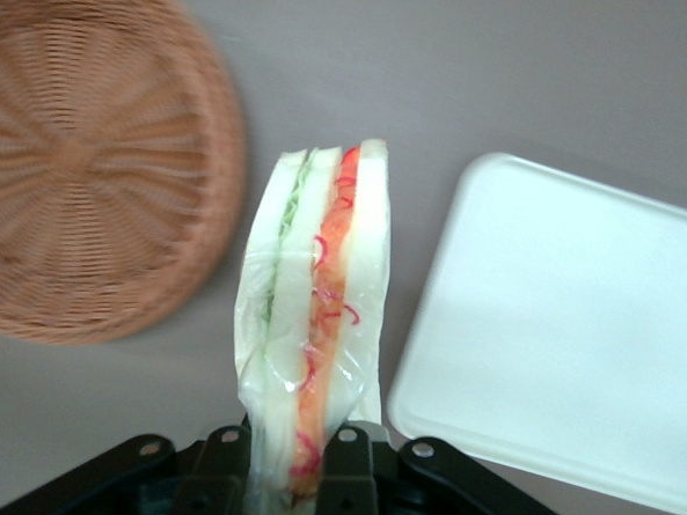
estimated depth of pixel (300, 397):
12.7 centimetres.
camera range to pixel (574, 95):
37.4 centimetres.
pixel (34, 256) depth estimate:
37.9 centimetres.
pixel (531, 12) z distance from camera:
36.5 centimetres.
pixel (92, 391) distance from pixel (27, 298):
10.6 centimetres.
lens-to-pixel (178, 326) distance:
40.2 centimetres.
